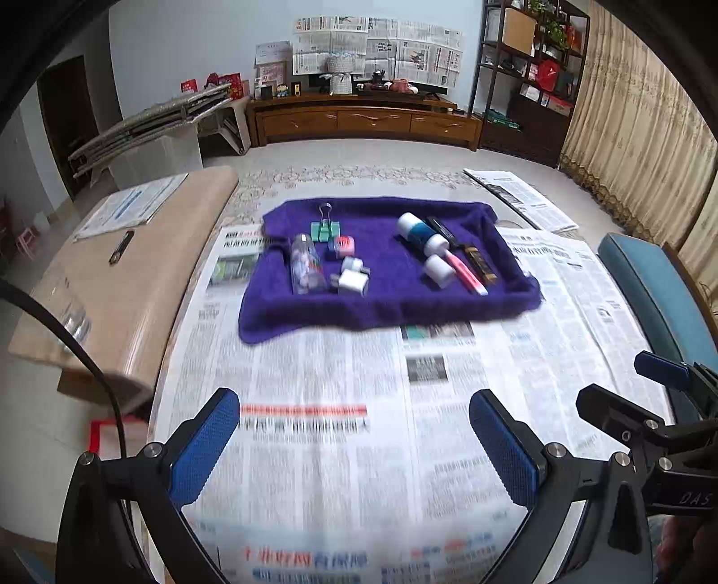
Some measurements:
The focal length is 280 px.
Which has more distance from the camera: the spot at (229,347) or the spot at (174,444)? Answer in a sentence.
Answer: The spot at (229,347) is further.
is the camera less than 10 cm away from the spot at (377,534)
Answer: Nope
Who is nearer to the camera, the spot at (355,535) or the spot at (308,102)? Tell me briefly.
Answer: Should be the spot at (355,535).
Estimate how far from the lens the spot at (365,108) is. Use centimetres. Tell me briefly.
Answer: Maybe 162.5 cm.
